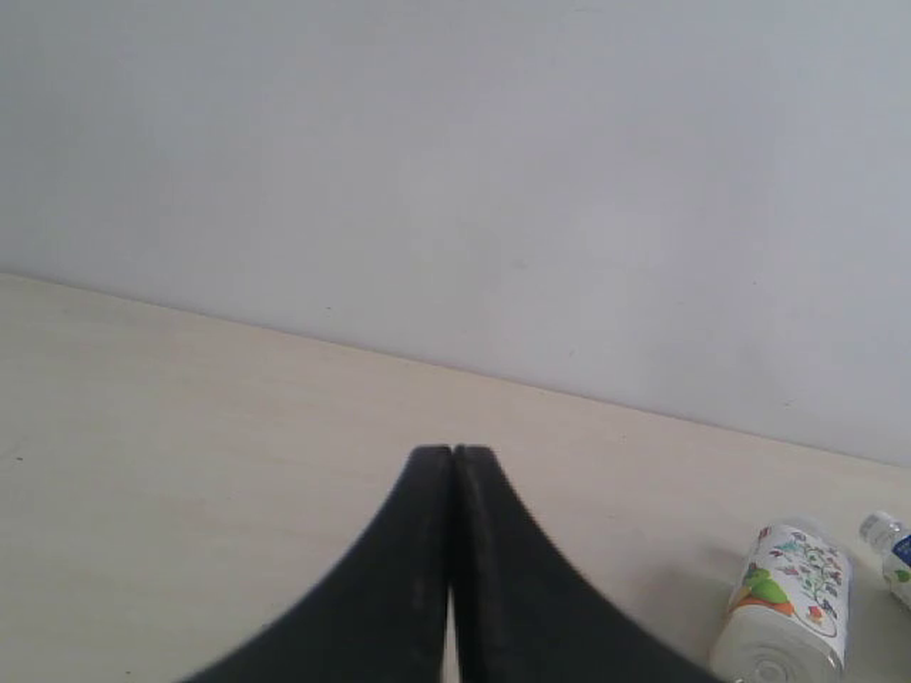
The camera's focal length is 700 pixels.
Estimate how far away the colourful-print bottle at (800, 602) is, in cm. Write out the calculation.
Physical size ≈ 6.9 cm
Opposite edges: (731, 598), (848, 606)
Size in the image = sqrt((848 - 731)^2 + (606 - 598)^2) = 117 px
Distance = focal length * physical size / size in the image = 700 * 6.9 / 117 = 41.3 cm
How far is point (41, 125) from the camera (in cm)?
59.3
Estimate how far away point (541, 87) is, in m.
0.590
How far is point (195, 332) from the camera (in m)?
0.636
